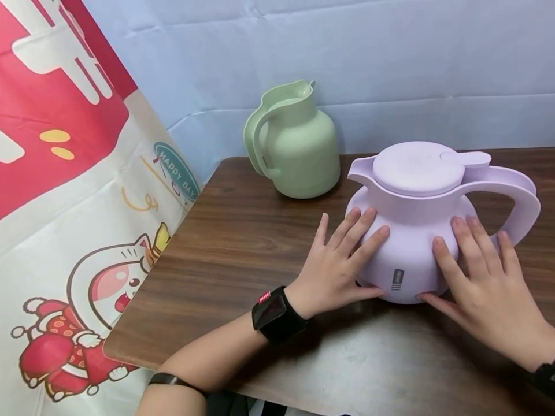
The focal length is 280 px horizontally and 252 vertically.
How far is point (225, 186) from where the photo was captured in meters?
0.74

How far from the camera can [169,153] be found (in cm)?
80.7

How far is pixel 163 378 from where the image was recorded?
1.192 feet

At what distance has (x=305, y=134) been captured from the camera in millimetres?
504

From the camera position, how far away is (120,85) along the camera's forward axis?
578mm

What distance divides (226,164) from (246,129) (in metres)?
0.34

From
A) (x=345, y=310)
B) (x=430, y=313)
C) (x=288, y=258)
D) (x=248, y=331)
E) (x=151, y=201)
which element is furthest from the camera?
(x=151, y=201)

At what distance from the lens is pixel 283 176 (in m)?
0.56

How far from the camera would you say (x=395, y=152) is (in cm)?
29.4

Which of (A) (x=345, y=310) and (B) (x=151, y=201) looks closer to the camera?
(A) (x=345, y=310)

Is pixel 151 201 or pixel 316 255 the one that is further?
pixel 151 201

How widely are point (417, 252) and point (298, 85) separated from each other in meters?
0.43

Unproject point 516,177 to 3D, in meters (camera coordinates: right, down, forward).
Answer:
(0.237, -0.034, 0.265)

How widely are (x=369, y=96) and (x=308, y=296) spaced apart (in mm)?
474

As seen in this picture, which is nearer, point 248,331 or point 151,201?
point 248,331

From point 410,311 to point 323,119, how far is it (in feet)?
1.29

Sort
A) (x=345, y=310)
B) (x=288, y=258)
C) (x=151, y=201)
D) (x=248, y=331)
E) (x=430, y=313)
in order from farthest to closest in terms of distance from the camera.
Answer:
(x=151, y=201)
(x=288, y=258)
(x=345, y=310)
(x=430, y=313)
(x=248, y=331)

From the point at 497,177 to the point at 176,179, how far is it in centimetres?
80.1

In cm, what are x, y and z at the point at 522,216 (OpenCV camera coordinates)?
(25.5, 1.0, 27.7)

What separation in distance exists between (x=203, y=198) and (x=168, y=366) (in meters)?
0.45

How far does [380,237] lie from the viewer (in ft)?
1.00

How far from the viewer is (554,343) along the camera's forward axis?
253 mm

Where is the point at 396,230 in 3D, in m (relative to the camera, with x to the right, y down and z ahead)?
(0.132, 0.027, 0.300)
